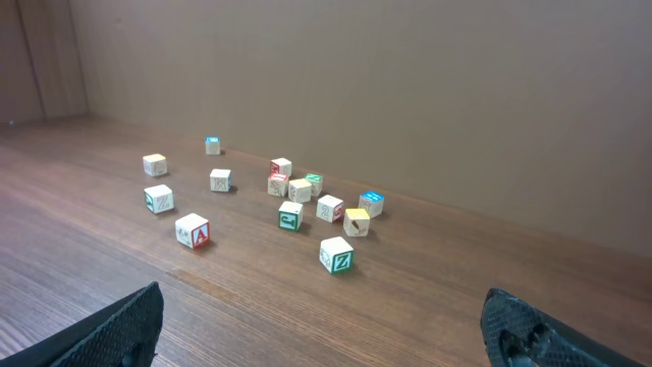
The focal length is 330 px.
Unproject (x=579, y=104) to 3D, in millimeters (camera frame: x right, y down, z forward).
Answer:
(376, -114, 480)

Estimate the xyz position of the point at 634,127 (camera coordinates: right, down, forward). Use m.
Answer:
(0.441, -0.077, 0.464)

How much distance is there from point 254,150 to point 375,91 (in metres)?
0.312

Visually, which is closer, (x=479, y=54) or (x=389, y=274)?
(x=389, y=274)

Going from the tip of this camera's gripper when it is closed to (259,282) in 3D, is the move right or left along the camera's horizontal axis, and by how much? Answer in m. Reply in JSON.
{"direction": "left", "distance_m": 0.072}

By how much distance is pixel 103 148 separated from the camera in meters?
0.709

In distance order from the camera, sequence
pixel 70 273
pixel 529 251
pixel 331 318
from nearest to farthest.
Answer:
pixel 331 318
pixel 70 273
pixel 529 251

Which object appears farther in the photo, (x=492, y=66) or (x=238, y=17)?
(x=238, y=17)

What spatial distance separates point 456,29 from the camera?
0.513m

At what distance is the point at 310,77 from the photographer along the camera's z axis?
640mm

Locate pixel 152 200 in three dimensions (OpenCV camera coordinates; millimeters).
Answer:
(-247, 26, 477)

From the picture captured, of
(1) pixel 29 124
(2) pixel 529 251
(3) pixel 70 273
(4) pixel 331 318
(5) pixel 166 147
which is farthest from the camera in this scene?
(1) pixel 29 124

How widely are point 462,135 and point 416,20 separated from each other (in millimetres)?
202

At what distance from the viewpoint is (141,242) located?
420 millimetres

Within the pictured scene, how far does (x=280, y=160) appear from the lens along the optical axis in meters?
0.651

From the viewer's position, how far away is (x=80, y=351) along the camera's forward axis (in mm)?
64

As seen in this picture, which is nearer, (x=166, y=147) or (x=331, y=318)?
(x=331, y=318)

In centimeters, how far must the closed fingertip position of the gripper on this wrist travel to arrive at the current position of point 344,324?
25.9

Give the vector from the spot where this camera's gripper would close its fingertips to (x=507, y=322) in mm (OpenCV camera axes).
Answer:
(47, 0, -13)

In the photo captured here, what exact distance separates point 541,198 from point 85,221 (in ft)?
2.280

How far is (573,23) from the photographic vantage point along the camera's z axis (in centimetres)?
45.4

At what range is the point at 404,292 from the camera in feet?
1.258

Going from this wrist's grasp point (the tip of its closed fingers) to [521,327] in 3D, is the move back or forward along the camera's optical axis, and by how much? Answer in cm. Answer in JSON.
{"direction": "back", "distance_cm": 1.8}

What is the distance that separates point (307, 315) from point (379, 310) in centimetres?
7.8

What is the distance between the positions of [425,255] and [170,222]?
36.0 cm

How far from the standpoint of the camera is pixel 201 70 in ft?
2.439

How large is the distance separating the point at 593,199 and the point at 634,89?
16.6 centimetres
